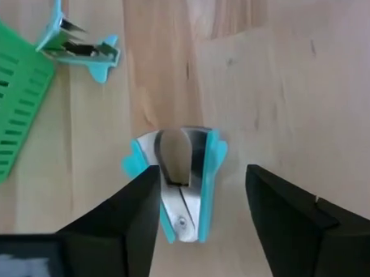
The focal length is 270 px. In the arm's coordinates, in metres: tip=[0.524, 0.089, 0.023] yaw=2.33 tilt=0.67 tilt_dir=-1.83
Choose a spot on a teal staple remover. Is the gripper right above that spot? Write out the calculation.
Teal staple remover: at (182, 183)
Where the gripper would land: (225, 181)
Offset right in the image ≈ -0.018 m
Offset up in the image ≈ -0.001 m
Image right, in the arm's axes = (cos(yaw), sin(yaw)) = (cos(2.33), sin(2.33)) = (-0.688, 0.725)
Image up, in the arm's axes = (-sin(yaw), cos(yaw)) = (-0.725, -0.688)
Move = offset right × image right + offset up × image up = -0.018 × (-0.688, 0.725) + (-0.001) × (-0.725, -0.688) = (0.013, -0.012) m
New position = tip + move = (0.524, 0.089) + (0.013, -0.012) = (0.537, 0.077) m
Distance to move = √(0.013² + (-0.012)²) = 0.018 m
Lined up (within 0.02 m)? 0.018 < 0.02, so yes
